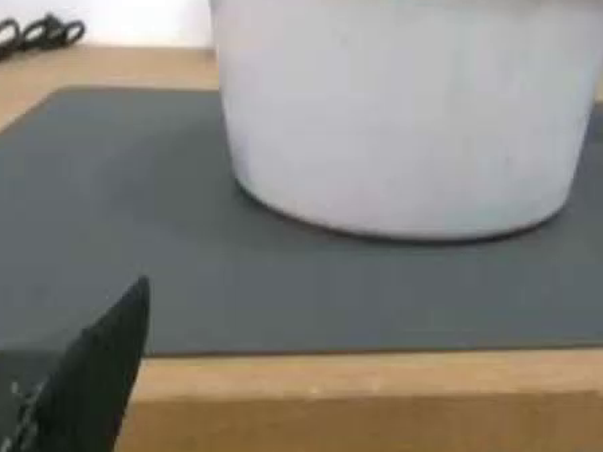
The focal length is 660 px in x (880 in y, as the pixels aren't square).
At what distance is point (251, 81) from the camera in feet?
1.039

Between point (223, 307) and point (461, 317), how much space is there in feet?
0.317

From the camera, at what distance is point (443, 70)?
0.929 feet

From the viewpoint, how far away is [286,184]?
322mm

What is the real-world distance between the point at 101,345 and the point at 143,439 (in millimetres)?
122

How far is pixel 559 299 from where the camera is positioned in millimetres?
271

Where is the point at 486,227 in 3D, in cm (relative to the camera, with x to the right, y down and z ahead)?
(9.2, 0.1, 32.0)

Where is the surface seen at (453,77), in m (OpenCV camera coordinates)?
(0.066, -0.048, 0.285)

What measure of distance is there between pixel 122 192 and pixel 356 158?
14.3cm

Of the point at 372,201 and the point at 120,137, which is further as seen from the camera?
the point at 120,137

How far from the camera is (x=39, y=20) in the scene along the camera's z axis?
0.787 metres

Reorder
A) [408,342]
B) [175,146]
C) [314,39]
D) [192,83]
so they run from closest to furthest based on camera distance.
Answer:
[408,342]
[314,39]
[175,146]
[192,83]

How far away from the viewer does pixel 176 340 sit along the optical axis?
245 millimetres

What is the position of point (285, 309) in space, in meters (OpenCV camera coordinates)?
(-0.006, 0.026, 0.263)

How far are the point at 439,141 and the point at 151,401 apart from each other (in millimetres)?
155

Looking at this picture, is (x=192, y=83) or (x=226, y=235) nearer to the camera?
(x=226, y=235)

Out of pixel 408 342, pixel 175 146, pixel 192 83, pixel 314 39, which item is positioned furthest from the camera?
pixel 192 83

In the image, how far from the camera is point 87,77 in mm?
664

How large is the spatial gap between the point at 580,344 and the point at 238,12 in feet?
0.610

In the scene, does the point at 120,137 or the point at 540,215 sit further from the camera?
the point at 120,137

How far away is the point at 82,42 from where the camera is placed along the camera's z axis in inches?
33.25

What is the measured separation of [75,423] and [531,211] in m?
0.274

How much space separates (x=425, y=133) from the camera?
0.294m
